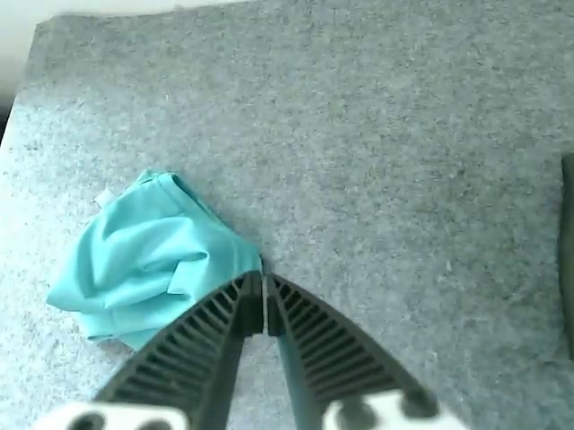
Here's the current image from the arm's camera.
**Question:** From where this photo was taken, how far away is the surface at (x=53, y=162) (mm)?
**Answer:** That's 436 mm.

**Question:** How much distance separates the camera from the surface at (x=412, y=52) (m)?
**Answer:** Roughly 0.381 m from the viewpoint.

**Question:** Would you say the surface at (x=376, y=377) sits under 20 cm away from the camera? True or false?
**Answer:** True

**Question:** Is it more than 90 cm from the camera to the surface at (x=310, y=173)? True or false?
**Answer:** False

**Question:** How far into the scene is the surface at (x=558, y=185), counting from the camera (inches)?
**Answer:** Roughly 12.6 in.

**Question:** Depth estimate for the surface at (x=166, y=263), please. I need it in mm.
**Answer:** Roughly 320 mm from the viewpoint.

